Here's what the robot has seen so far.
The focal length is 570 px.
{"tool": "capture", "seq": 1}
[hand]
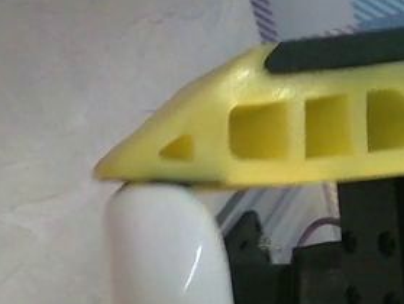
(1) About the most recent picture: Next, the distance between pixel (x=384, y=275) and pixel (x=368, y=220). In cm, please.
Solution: 1.5 cm
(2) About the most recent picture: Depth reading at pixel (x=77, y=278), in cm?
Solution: 34.6 cm
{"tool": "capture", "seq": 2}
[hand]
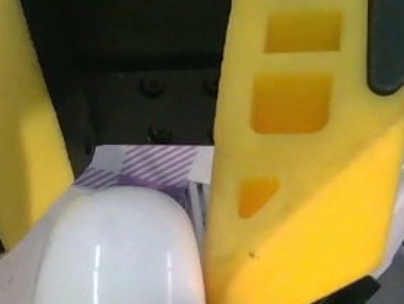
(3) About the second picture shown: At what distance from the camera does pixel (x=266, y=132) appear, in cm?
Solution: 8.6 cm
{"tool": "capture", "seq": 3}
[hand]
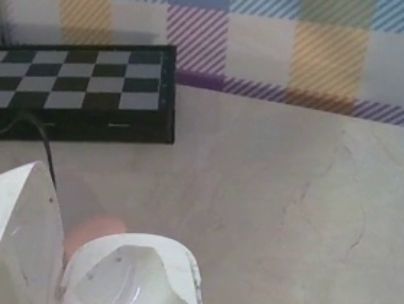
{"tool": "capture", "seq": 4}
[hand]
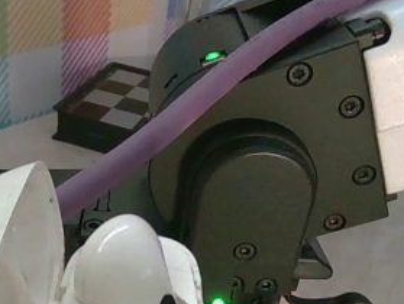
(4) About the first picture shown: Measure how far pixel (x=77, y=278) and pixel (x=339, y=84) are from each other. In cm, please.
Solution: 27.6 cm
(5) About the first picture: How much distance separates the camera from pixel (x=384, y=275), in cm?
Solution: 15.2 cm
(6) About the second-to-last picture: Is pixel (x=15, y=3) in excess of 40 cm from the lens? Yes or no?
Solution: yes
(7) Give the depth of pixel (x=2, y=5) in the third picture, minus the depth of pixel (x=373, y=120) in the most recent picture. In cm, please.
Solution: 72.6 cm
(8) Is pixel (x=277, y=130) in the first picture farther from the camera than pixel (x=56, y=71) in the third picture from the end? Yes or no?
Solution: no
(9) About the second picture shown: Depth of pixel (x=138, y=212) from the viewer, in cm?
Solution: 6.7 cm
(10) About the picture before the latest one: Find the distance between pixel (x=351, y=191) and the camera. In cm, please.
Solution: 55.5 cm
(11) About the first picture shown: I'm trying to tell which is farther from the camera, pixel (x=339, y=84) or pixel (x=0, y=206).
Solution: pixel (x=0, y=206)
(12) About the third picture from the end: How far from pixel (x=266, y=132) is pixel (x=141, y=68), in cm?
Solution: 6.5 cm
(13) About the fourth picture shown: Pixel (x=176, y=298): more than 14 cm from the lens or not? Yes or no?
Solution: no
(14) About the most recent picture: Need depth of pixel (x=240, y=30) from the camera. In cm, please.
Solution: 18.7 cm
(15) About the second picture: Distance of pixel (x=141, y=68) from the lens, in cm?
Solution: 14.3 cm
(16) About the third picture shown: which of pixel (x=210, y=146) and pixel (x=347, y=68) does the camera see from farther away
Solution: pixel (x=347, y=68)
